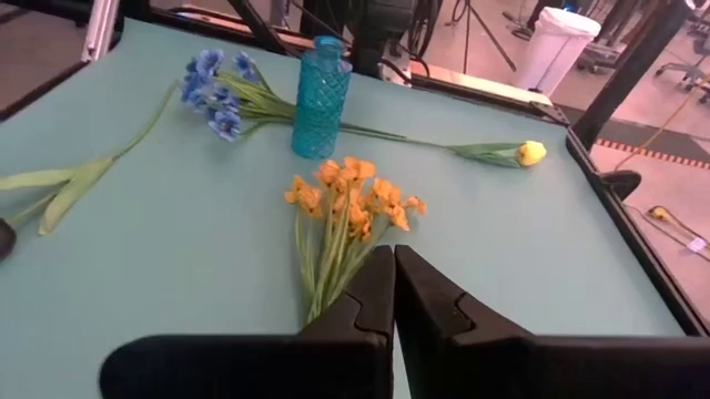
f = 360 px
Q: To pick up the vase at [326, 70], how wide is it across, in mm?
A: 51 millimetres
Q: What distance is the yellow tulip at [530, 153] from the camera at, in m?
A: 0.525 metres
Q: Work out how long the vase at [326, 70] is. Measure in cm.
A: 13.7 centimetres
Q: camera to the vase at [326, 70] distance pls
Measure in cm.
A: 37.2 centimetres
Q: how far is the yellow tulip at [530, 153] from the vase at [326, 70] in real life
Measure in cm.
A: 33.0 centimetres
